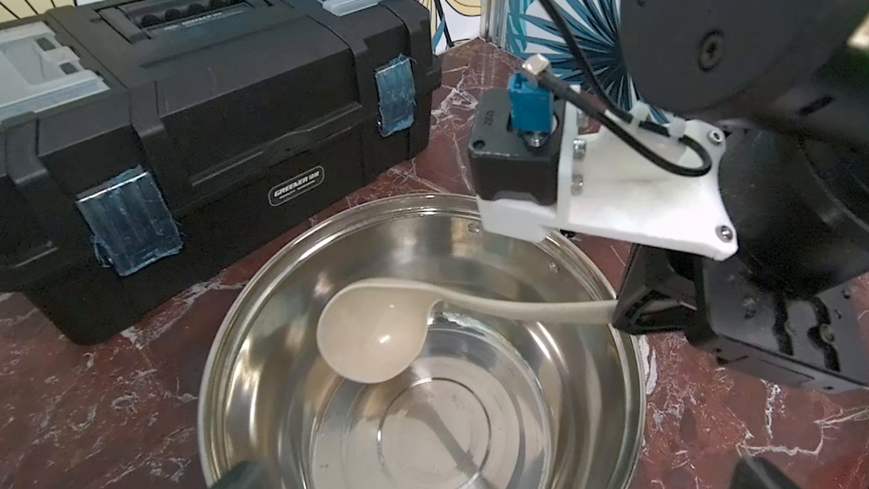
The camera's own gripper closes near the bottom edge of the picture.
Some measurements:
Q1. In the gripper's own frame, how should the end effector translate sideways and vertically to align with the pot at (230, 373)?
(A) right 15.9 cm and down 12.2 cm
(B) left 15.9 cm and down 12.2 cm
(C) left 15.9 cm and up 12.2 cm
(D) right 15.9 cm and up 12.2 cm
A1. B

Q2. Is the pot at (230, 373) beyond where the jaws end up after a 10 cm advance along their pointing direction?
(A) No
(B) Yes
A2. B

